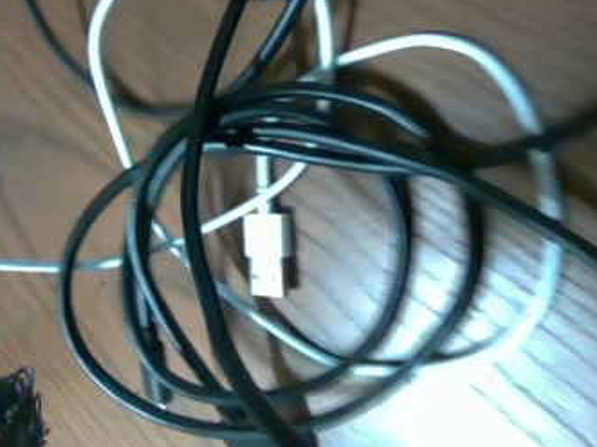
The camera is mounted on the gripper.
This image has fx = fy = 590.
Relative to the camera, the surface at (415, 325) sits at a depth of 15.9 cm.
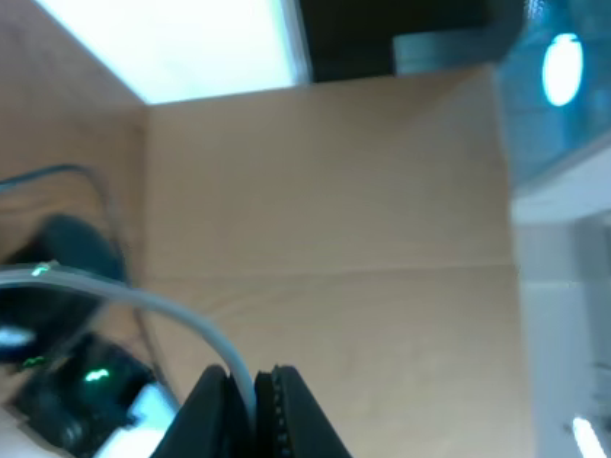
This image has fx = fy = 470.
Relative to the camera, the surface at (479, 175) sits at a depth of 97.4 cm.
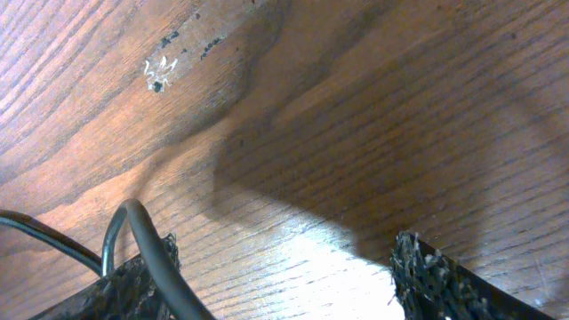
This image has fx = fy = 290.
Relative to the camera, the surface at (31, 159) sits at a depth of 15.2 cm.
